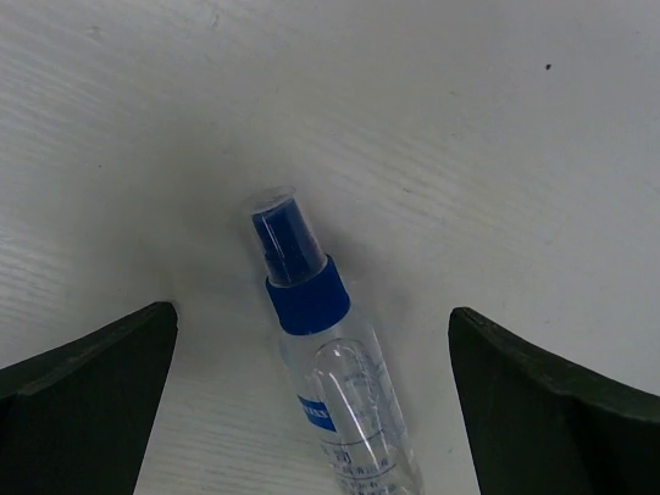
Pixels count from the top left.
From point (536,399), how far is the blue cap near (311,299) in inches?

2.8 inches.

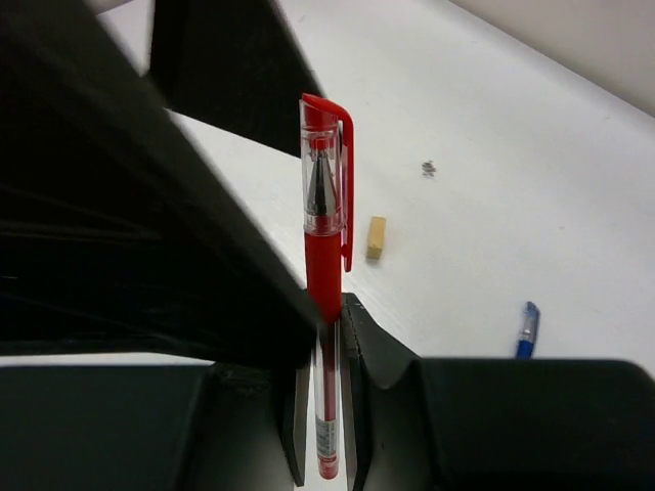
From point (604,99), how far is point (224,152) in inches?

17.7 inches.

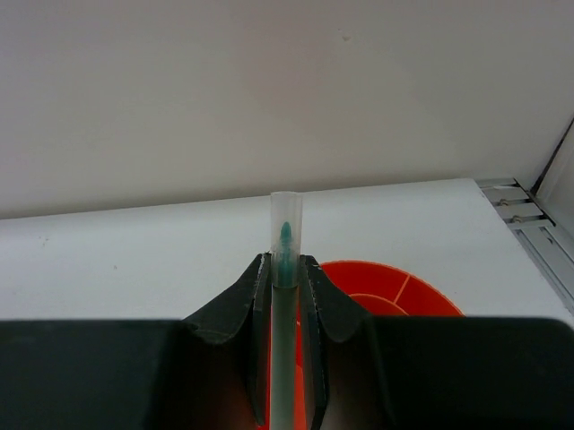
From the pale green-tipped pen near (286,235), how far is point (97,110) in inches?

11.7 inches.

